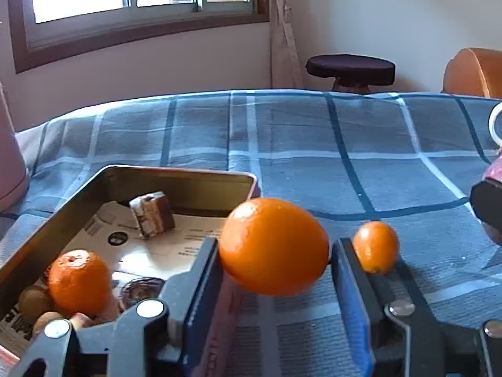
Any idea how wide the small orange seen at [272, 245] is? Around 3.8 centimeters across.
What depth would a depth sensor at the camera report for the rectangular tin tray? Roughly 27.6 centimeters from the viewpoint.
